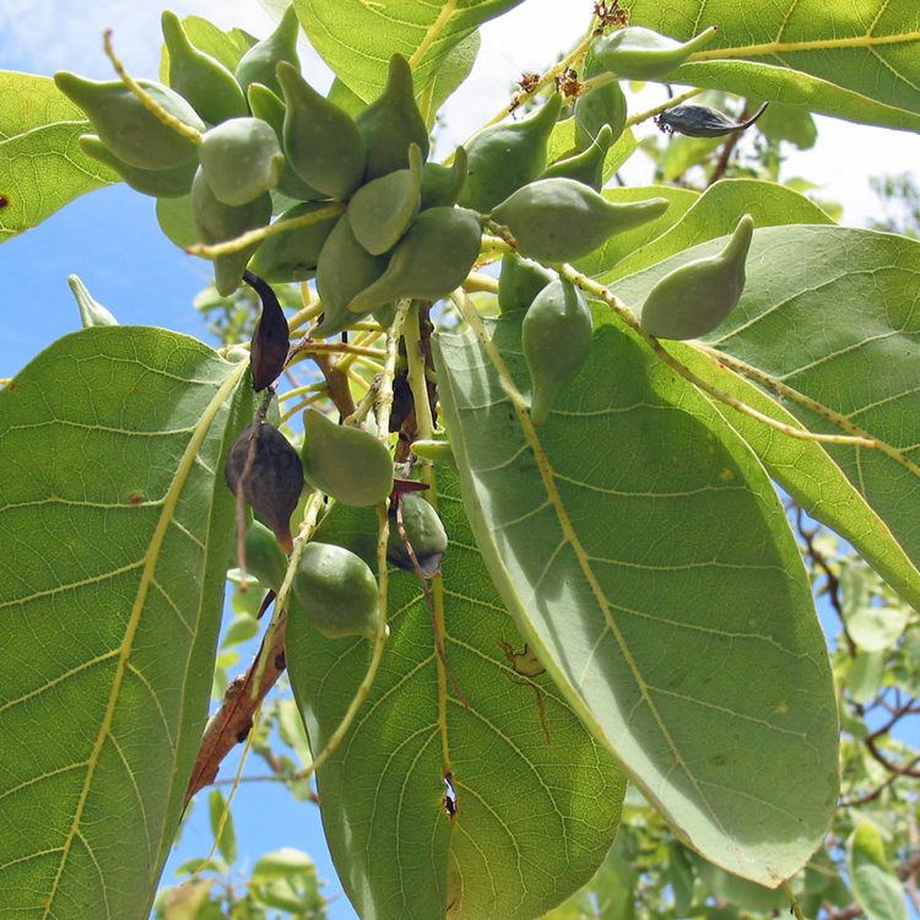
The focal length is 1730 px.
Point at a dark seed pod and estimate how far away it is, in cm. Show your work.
Position in the image: (268, 477)
Edge pixels: (250, 425), (290, 551)
Size in the image = √((290 − 250)² + (551 − 425)²) = 132 px
True size ≈ 3.2 cm
Depth = focal length × true size / size in the image = 1730 × 3.2 / 132 = 41.9 cm
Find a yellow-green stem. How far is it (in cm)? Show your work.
Position in the image: (265, 232)
Edge pixels: (189, 254), (344, 206)
Size in the image = √((344 − 189)² + (254 − 206)²) = 162 px
True size ≈ 3.5 cm
Depth = focal length × true size / size in the image = 1730 × 3.5 / 162 = 37.4 cm
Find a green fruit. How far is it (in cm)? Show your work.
Position in the image: (568, 218)
Edge pixels: (496, 220), (666, 209)
Size in the image = √((666 − 496)² + (220 − 209)²) = 170 px
True size ≈ 4.0 cm
Depth = focal length × true size / size in the image = 1730 × 4.0 / 170 = 40.7 cm
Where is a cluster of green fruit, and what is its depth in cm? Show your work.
Position in the image: (295, 158)
Edge pixels: (59, 74), (475, 258)
Size in the image = √((475 − 59)² + (258 − 74)²) = 455 px
True size ≈ 10.6 cm
Depth = focal length × true size / size in the image = 1730 × 10.6 / 455 = 40.3 cm
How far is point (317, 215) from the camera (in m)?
0.411
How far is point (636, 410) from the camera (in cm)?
44.2
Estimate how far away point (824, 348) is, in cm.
47.0
